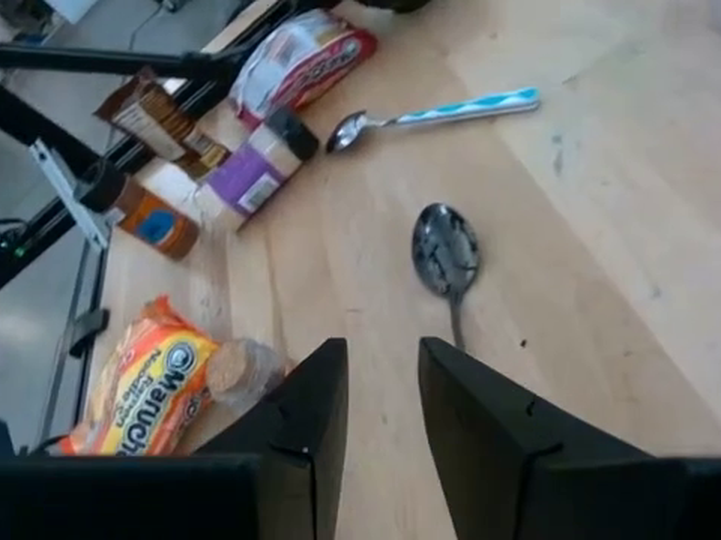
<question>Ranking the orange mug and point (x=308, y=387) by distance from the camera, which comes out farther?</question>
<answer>I don't see any orange mug in this image.</answer>
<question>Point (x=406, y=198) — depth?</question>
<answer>Roughly 33.4 centimeters.</answer>
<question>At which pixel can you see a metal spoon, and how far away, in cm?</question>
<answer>(x=443, y=246), 27.4 centimeters</answer>
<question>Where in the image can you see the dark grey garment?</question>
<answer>This photo doesn't show any dark grey garment.</answer>
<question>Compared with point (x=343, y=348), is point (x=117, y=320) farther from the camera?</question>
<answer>Yep</answer>
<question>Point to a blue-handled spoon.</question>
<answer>(x=430, y=116)</answer>
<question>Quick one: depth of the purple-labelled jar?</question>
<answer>About 39.3 centimeters from the camera.</answer>
